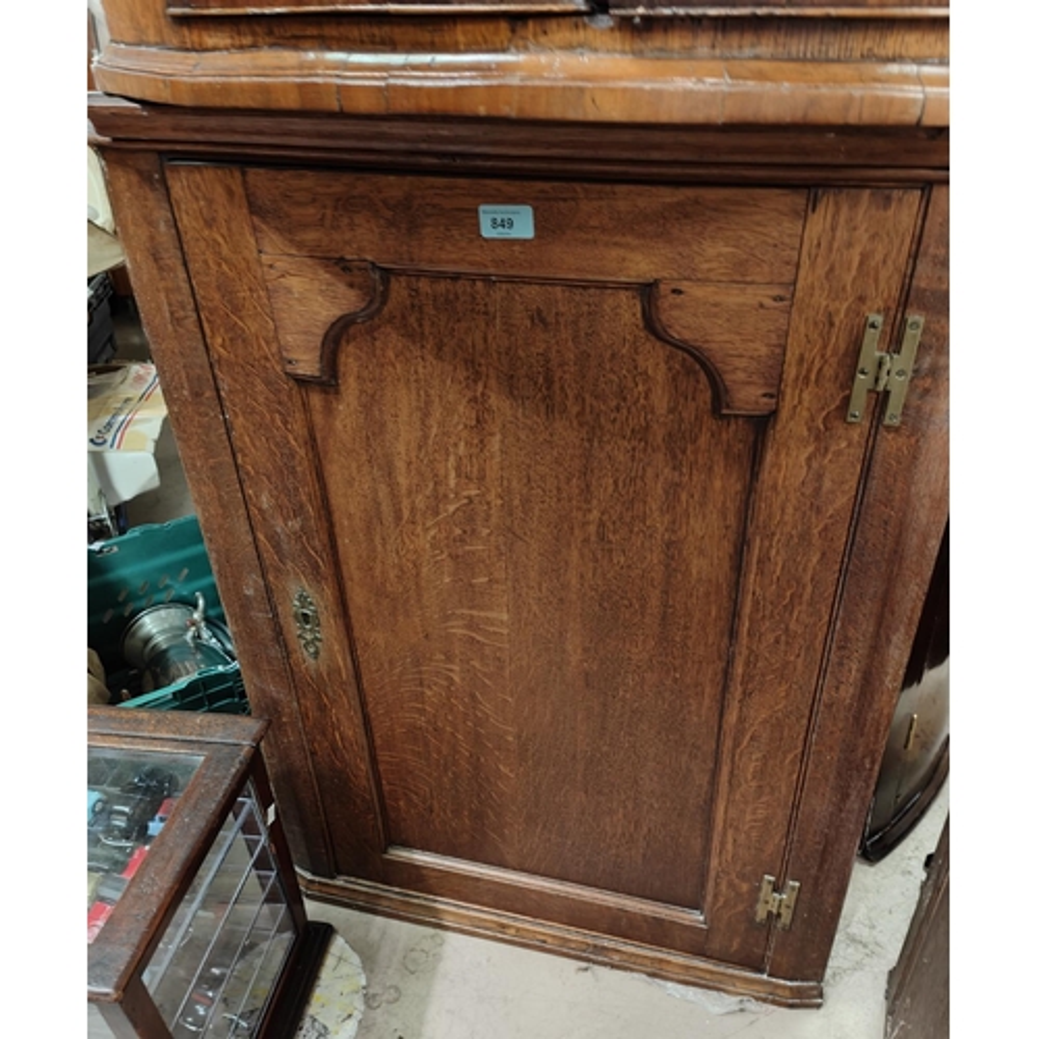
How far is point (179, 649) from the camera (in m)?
1.86
